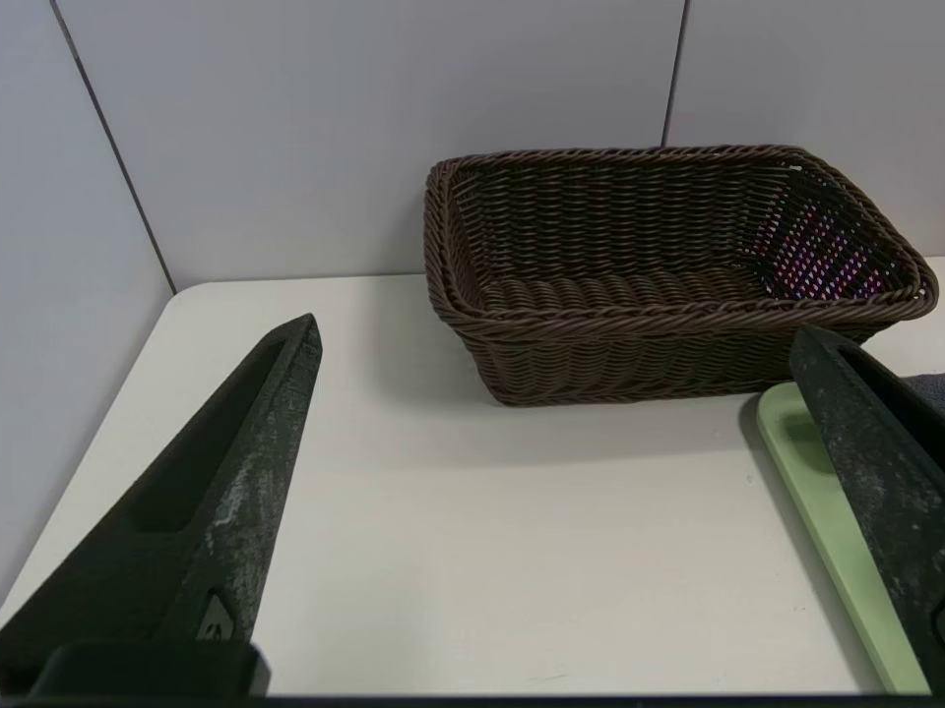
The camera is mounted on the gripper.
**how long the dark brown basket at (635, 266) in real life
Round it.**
about 29 cm

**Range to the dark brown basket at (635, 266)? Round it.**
about 52 cm

